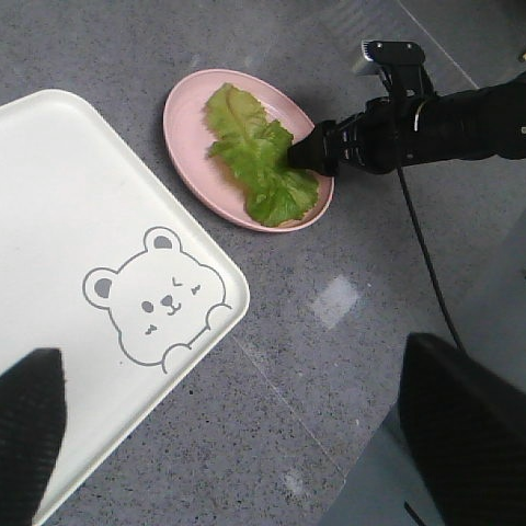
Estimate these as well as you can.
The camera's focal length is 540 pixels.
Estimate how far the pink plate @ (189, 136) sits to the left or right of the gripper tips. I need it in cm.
3.4cm left
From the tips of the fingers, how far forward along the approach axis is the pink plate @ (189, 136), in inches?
Approximately 17.4in
